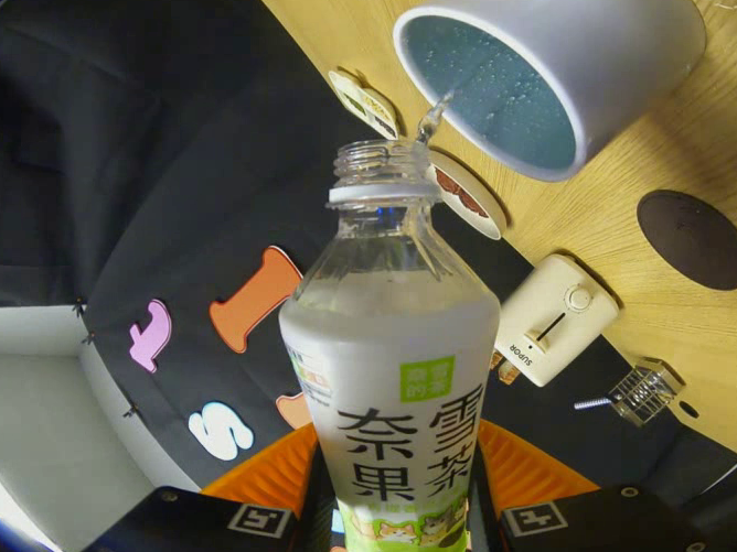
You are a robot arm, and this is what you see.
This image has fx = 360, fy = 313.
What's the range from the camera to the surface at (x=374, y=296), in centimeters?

8.3 centimeters

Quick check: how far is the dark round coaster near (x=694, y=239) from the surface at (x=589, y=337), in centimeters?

23.7 centimeters

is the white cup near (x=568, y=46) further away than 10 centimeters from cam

no

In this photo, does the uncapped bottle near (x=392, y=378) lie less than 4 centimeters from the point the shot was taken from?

no

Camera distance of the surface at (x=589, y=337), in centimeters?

37.5 centimeters

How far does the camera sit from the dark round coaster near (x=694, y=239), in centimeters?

17.4 centimeters

